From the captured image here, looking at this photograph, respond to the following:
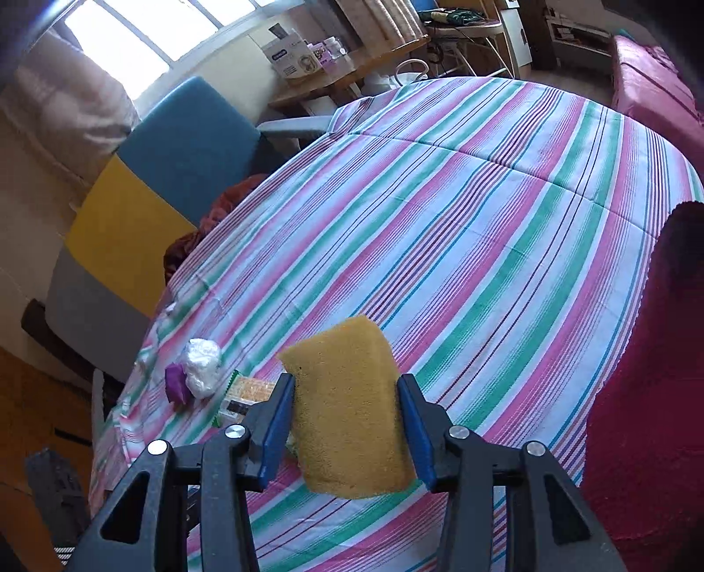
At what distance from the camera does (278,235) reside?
0.332 m

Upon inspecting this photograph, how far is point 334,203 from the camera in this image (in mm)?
307

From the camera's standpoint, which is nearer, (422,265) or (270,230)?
(422,265)

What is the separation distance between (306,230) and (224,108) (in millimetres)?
719

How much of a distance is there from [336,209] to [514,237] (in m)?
0.197

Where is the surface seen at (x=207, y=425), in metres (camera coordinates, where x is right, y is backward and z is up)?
(-0.153, -0.249, -0.130)

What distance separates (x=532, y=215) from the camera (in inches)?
6.99

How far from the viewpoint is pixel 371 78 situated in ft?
2.174

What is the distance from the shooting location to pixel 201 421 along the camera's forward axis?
10.11 inches

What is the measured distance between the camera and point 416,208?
0.787 ft

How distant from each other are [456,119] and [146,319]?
1.061m

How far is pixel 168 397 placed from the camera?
0.282 metres

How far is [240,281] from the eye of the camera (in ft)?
1.081

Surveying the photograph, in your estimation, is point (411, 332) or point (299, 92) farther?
point (299, 92)

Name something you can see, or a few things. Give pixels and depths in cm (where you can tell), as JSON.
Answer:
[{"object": "red bed cover", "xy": [638, 396]}, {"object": "yellow sponge", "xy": [348, 409], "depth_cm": 10.0}, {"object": "striped tablecloth", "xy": [484, 247], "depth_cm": 19.0}, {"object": "brown cloth", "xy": [207, 229]}]

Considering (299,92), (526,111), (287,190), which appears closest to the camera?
(526,111)

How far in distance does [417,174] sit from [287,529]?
0.358 metres

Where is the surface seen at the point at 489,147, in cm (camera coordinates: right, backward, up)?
(15.8, -23.0, 17.6)
